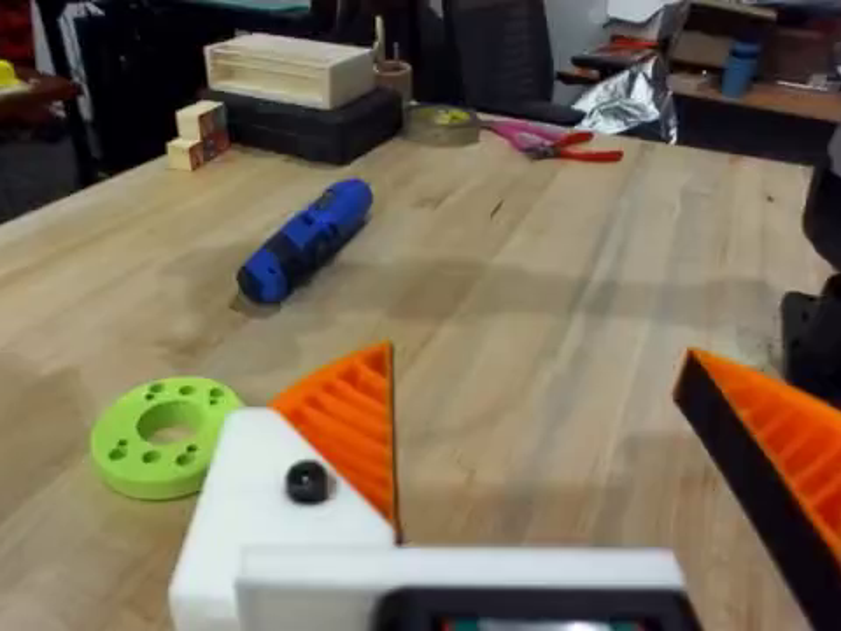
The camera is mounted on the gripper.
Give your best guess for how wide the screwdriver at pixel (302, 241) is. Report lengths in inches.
2.0 inches, roughly.

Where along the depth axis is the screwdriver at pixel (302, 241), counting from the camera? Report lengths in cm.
I'd say 54.2 centimetres.

